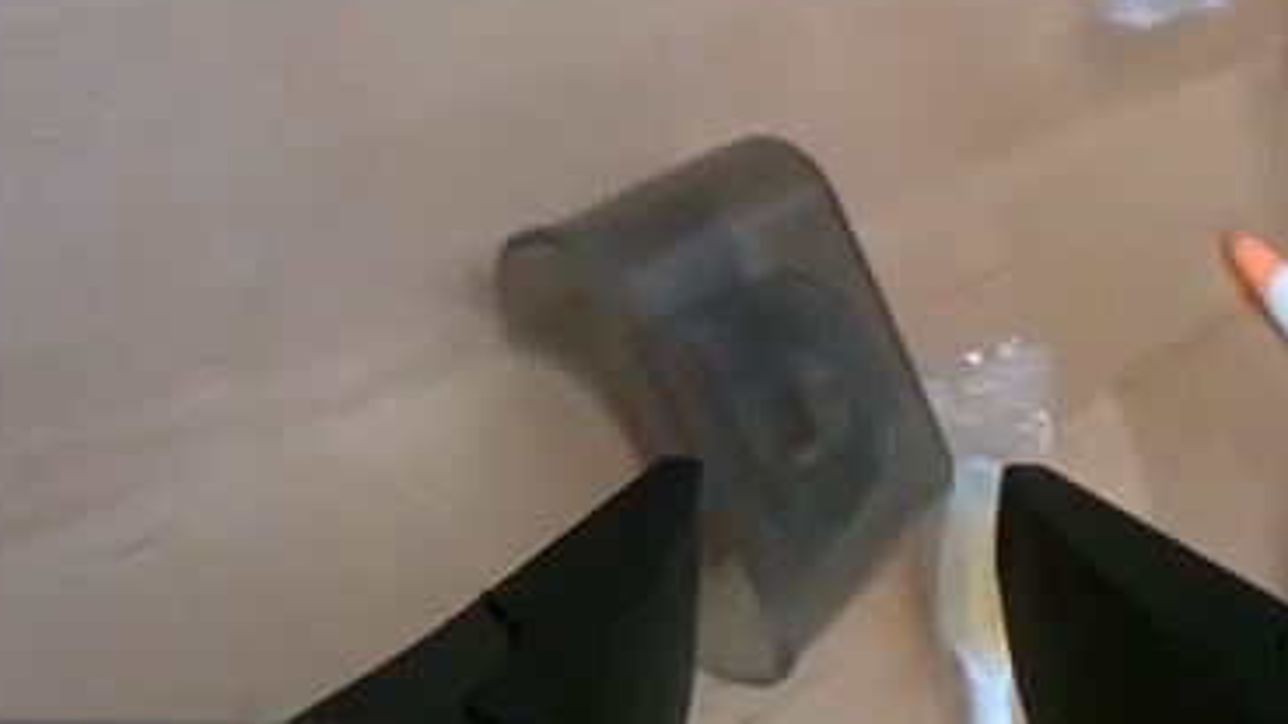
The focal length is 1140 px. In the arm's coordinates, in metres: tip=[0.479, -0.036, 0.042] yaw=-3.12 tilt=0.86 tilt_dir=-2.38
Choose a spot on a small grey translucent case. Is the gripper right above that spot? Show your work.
Small grey translucent case: pixel (733, 386)
Where the gripper would land: (750, 510)
Offset right in the image ~ -0.002 m
Offset up in the image ~ 0.013 m
Image right, in the arm's axes = (cos(yaw), sin(yaw)) = (cos(-3.12), sin(-3.12)) = (-1.000, -0.022)
Image up, in the arm's axes = (-sin(yaw), cos(yaw)) = (0.022, -1.000)
Move = offset right * image right + offset up * image up = -0.002 * (-1.000, -0.022) + 0.013 * (0.022, -1.000) = (0.002, -0.013) m
Goal = tip + move = (0.479, -0.036) + (0.002, -0.013) = (0.481, -0.049) m
Distance to move = sqrt(0.002**2 + (-0.013)**2) = 0.013 m
Lined up (within 0.02 m)? 0.013 < 0.02, so yes
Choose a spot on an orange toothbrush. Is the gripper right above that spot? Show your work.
Orange toothbrush: pixel (974, 687)
Where the gripper would land: (750, 510)
Offset right in the image ~ 0.063 m
Offset up in the image ~ -0.026 m
Image right, in the arm's axes = (cos(yaw), sin(yaw)) = (cos(-3.12), sin(-3.12)) = (-1.000, -0.022)
Image up, in the arm's axes = (-sin(yaw), cos(yaw)) = (0.022, -1.000)
Move = offset right * image right + offset up * image up = 0.063 * (-1.000, -0.022) + (-0.026) * (0.022, -1.000) = (-0.064, 0.025) m
Goal = tip + move = (0.479, -0.036) + (-0.064, 0.025) = (0.415, -0.011) m
Distance to move = sqrt((-0.064)**2 + 0.025**2) = 0.069 m
Lined up (within 0.02 m)? 0.069 >= 0.02, so no
